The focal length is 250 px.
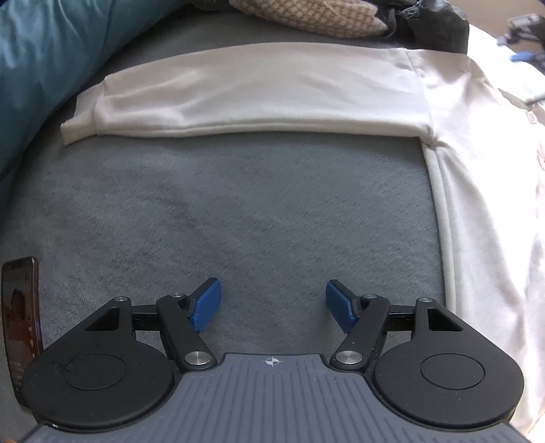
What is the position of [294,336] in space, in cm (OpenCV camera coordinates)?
(1.3, 6.8, 14.7)

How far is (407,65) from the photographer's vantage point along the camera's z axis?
0.747 feet

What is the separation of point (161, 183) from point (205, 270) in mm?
81

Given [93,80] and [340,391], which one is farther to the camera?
[93,80]

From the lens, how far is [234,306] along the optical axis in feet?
0.505

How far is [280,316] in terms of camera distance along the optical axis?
0.497 ft

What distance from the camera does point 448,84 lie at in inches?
8.34

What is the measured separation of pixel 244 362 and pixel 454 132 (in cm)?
25.5

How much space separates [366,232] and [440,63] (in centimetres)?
26.8

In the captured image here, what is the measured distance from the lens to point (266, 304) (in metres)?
0.154

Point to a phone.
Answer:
(20, 327)

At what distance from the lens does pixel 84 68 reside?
199 millimetres

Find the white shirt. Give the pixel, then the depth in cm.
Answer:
(483, 190), 16.7 cm

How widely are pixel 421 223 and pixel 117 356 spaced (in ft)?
0.651

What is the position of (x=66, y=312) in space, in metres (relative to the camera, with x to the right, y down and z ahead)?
(-0.170, 0.069, 0.147)

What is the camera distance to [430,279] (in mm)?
155

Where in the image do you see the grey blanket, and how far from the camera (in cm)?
(238, 211), 17.6 cm

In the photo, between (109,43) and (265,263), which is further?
(109,43)

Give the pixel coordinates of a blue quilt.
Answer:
(44, 64)

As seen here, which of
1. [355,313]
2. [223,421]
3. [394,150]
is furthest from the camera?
[394,150]

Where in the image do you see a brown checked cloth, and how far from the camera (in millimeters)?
(306, 13), 242 millimeters

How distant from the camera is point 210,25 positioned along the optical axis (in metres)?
0.279
